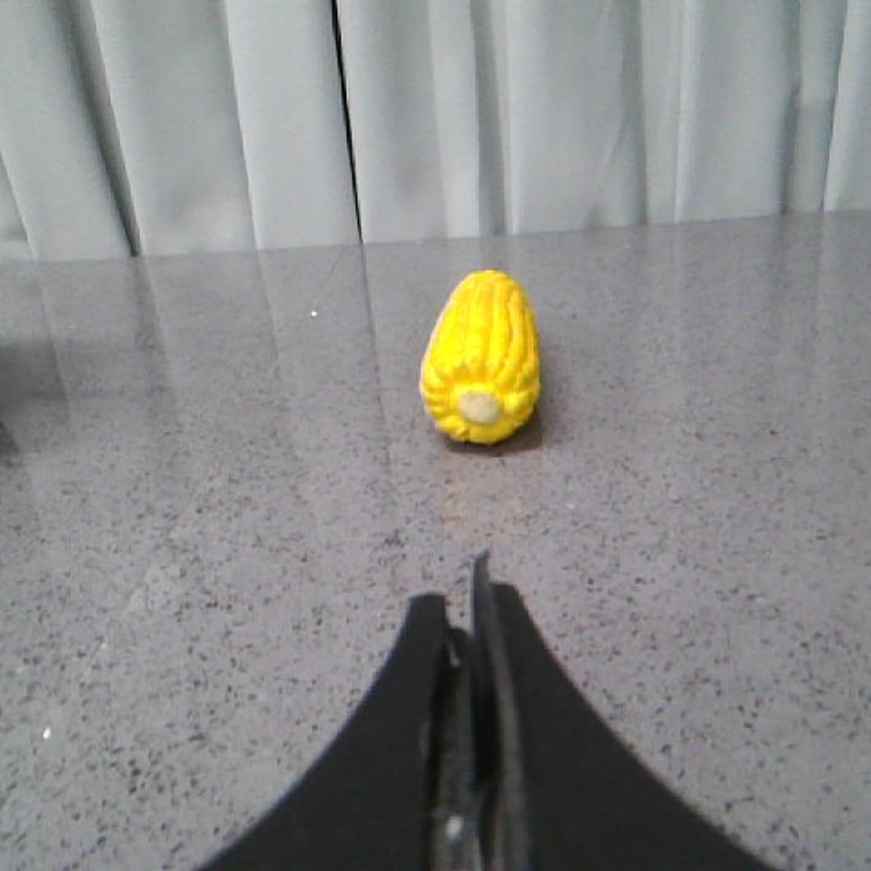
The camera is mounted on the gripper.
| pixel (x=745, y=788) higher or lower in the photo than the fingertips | lower |
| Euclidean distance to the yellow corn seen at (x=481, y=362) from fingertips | 10 inches |
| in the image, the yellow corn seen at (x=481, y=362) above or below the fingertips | above |
